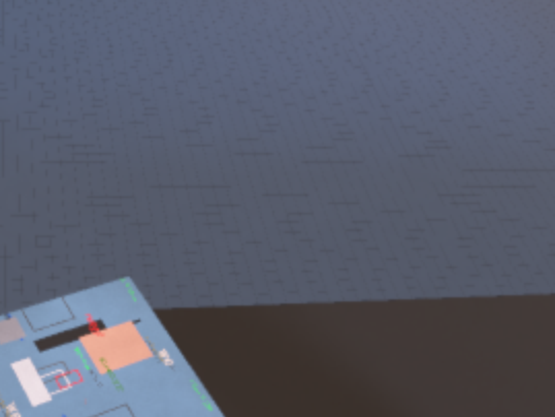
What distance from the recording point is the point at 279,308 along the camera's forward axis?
464 millimetres

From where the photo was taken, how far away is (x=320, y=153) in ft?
6.784

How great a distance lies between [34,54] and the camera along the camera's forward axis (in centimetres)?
217.1

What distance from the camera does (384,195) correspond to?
1990 millimetres

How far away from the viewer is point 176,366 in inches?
14.98

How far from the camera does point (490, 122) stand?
7.566 feet

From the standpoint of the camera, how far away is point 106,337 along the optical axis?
38.6cm
